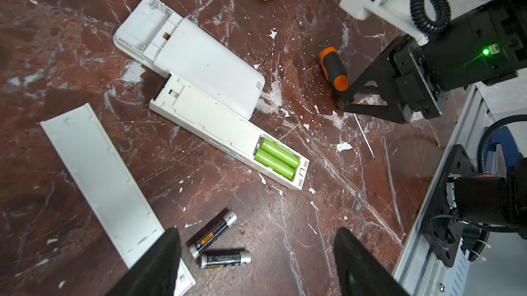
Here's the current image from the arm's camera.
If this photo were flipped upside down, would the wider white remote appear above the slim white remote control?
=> No
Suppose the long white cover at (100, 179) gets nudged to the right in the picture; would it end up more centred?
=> Yes
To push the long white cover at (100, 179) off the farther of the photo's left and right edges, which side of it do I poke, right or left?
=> Left
